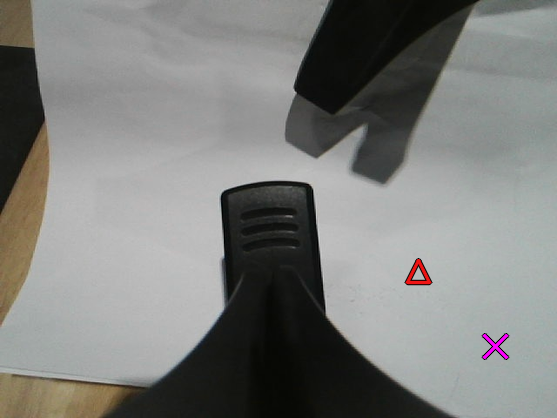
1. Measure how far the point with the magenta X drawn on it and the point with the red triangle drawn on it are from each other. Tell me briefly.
Straight line: 45 mm.
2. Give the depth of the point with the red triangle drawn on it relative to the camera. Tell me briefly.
The point with the red triangle drawn on it sits about 211 mm away.
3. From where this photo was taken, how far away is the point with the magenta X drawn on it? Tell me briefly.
That's 194 mm.
